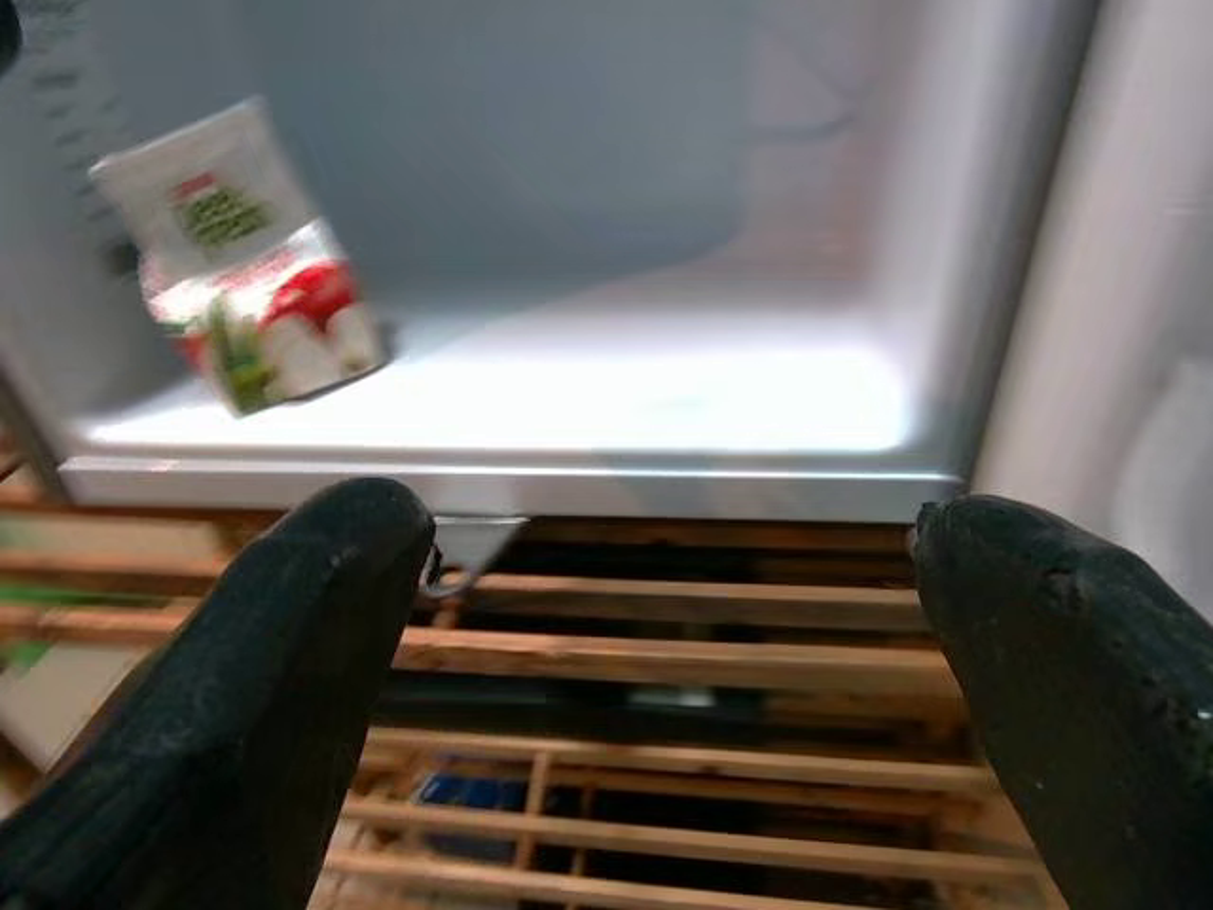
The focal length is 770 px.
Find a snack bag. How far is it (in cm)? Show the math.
Location: (247, 279)
Edge pixels: (180, 131), (296, 396)
Size in the image = sqrt((296 - 180)^2 + (396 - 131)^2) = 289 px
Real size: about 11.4 cm
Distance = focal length * real size / size in the image = 770 * 11.4 / 289 = 30.4 cm
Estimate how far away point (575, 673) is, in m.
0.283
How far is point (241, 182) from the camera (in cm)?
31.1
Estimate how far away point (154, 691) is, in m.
0.057
